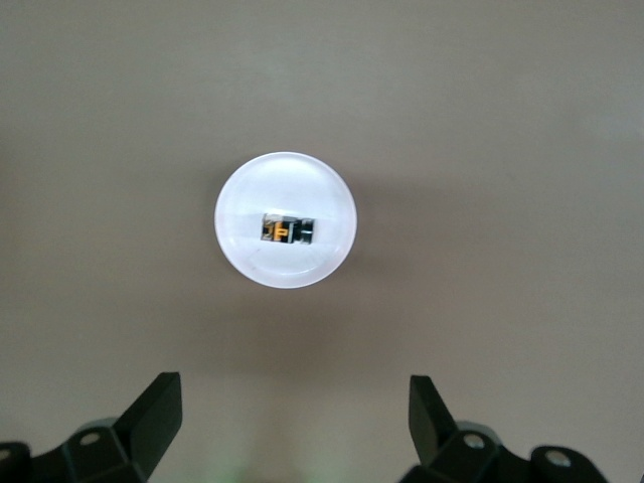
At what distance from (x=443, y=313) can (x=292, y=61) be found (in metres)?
0.403

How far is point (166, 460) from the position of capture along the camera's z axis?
2.032 ft

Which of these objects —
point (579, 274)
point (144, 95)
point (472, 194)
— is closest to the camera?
point (144, 95)

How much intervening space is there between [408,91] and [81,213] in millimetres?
456

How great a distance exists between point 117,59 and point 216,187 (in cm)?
19.0

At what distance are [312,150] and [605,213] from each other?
1.387 ft

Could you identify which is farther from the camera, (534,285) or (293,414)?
(293,414)

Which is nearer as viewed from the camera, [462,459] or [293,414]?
[462,459]

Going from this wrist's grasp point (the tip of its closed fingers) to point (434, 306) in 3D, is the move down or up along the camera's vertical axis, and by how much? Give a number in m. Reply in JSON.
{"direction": "down", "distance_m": 0.033}

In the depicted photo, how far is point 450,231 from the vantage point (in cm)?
54.3

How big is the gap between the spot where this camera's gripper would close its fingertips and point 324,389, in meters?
0.466

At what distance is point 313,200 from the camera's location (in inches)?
20.35

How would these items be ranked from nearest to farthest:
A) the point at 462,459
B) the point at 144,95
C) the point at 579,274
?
the point at 462,459, the point at 144,95, the point at 579,274

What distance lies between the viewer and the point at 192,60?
47.0cm

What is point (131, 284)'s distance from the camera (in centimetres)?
54.1

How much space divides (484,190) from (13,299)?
26.38 inches

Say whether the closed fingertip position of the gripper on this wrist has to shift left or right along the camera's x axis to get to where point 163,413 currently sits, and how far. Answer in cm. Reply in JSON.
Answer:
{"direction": "left", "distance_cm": 4.5}

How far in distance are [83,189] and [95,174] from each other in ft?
0.088

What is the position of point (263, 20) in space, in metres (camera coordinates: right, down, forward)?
(-0.073, -0.266, 0.462)

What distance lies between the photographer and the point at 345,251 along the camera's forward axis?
53.2 cm

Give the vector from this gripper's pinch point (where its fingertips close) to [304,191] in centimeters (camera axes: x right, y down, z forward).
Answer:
(-1.6, -12.7, 35.0)

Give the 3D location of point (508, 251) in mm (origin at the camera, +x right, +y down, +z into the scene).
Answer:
(263, 11, 554)

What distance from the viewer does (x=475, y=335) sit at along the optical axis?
0.587 m

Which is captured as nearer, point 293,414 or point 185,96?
point 185,96

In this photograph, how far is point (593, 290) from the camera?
57.6cm

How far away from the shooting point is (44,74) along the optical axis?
1.530 feet

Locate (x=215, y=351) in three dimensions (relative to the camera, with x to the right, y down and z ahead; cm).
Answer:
(-16.1, 16.1, 57.5)
